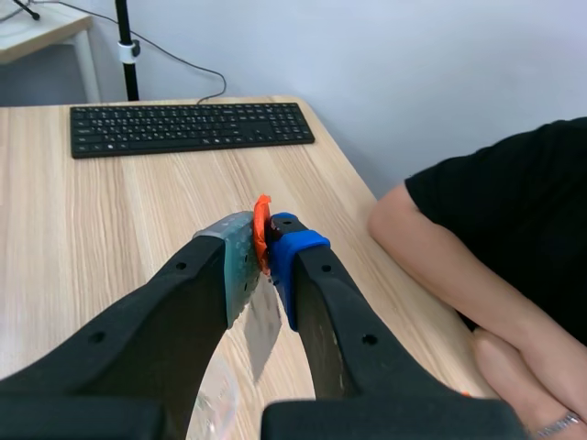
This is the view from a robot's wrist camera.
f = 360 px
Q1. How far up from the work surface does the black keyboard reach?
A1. As it sits, the black keyboard is 0.7 inches tall.

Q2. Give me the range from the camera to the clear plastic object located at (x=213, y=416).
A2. From the viewpoint of this photo, the clear plastic object located at (x=213, y=416) is 14.4 inches away.

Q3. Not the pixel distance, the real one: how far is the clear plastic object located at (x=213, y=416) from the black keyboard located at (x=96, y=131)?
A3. The estimated distance from the black keyboard located at (x=96, y=131) to the clear plastic object located at (x=213, y=416) is 18.4 inches.

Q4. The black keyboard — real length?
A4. At full length, the black keyboard measures close to 16.1 inches.

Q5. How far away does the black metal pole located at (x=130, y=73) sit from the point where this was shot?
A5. Measured from the camera, the black metal pole located at (x=130, y=73) is 26.7 inches away.

